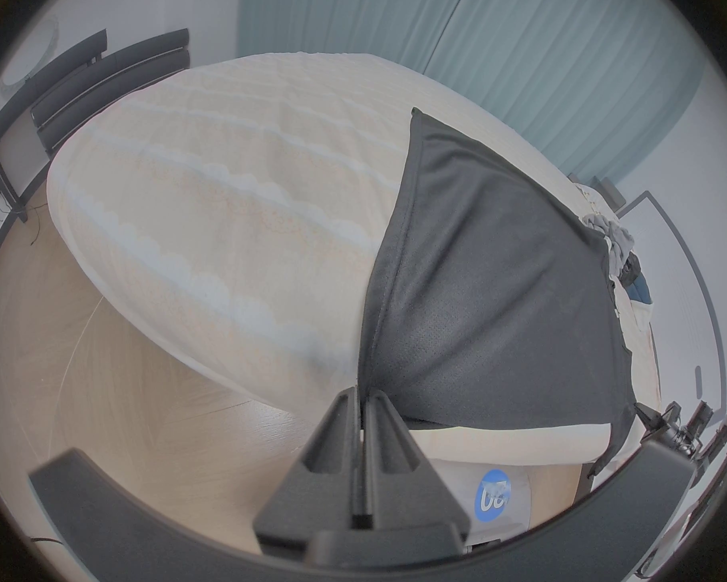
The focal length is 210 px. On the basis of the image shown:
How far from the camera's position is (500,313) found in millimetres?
143

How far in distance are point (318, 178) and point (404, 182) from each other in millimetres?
80

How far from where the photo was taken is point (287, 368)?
10.2 centimetres

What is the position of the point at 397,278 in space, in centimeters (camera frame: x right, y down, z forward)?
(2.1, -0.8, 13.0)

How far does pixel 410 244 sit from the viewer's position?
0.472 feet

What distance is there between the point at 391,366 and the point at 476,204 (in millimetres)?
177

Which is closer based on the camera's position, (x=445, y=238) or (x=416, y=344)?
(x=416, y=344)

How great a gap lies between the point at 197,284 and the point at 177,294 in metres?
0.016

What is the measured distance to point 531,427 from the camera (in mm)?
136

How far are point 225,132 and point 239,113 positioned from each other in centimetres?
5.0

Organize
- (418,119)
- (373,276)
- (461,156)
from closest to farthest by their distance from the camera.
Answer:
1. (373,276)
2. (461,156)
3. (418,119)

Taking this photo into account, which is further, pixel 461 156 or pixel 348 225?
pixel 461 156

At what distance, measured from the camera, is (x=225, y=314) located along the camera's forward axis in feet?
0.320

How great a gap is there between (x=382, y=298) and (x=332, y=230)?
0.056 m

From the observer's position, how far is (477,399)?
0.122 m

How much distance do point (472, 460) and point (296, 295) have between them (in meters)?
0.177

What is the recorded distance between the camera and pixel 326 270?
0.120 meters

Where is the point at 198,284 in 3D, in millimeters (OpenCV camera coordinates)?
(-92, -4, 97)

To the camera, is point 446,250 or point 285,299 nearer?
point 285,299

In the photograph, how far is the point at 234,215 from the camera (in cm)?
11.4

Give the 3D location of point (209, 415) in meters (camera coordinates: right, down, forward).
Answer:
(-0.353, 0.290, 0.364)

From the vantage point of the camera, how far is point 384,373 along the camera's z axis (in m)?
0.115

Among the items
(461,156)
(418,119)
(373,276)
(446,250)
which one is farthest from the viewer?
(418,119)
